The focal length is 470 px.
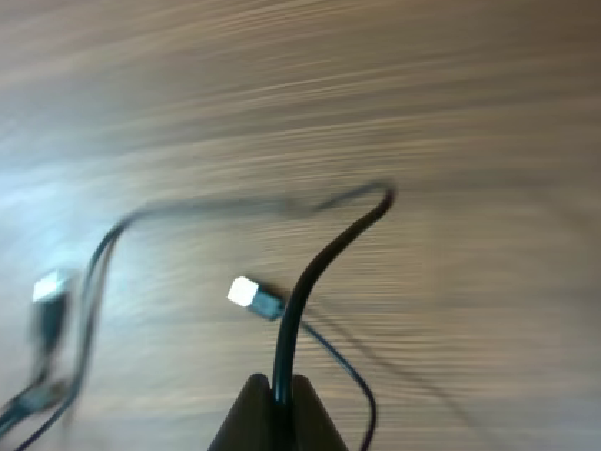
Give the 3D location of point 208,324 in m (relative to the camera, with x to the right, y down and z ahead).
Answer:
(-0.051, 0.055, 0.256)

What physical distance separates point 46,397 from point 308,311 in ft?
0.553

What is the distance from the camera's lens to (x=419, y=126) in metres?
0.240

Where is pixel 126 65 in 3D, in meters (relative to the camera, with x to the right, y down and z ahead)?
(-0.101, -0.093, 0.265)

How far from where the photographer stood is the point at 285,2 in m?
0.251

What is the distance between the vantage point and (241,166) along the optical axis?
25.4cm

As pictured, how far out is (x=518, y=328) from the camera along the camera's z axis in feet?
0.762

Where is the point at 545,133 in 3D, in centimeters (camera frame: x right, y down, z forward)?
(12.0, -4.5, 23.1)

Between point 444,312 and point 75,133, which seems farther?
point 75,133

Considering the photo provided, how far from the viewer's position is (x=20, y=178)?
0.901 feet

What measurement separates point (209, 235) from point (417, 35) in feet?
0.499

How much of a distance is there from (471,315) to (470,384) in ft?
0.113

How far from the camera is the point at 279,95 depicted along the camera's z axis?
0.251m

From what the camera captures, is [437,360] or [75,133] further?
[75,133]

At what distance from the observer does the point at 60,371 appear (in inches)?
10.59

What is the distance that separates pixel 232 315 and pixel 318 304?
4.8cm

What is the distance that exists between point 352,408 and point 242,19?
0.716 feet

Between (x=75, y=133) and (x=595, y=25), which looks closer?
(x=595, y=25)

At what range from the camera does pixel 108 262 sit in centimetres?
26.5

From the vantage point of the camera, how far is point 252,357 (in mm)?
252

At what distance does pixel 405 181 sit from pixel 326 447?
19.2 centimetres
